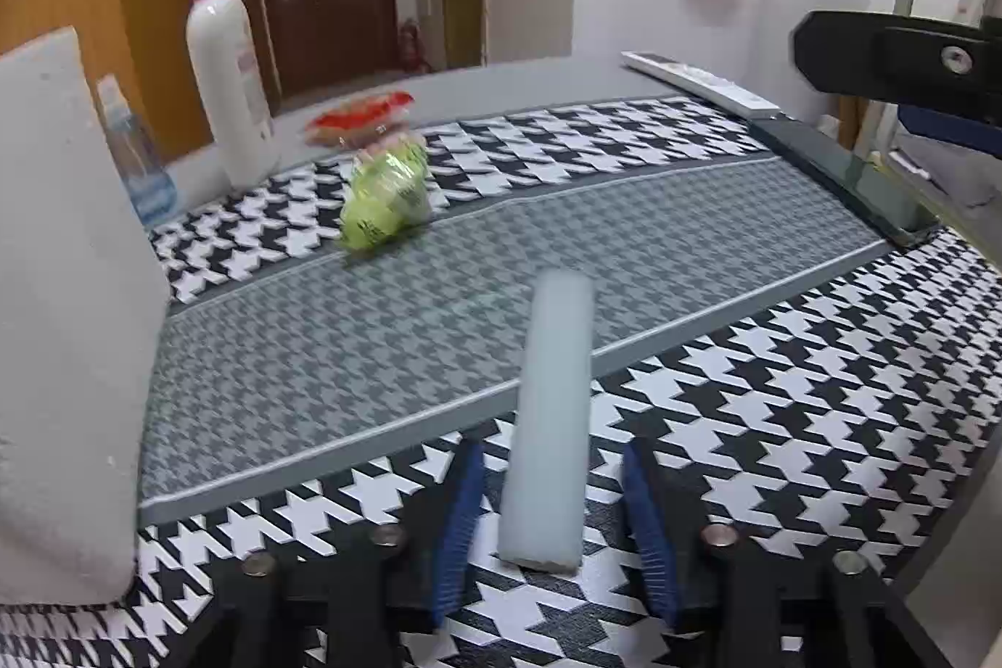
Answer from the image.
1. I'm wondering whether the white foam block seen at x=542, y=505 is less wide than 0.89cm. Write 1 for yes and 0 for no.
0
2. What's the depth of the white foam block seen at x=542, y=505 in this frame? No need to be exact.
11cm
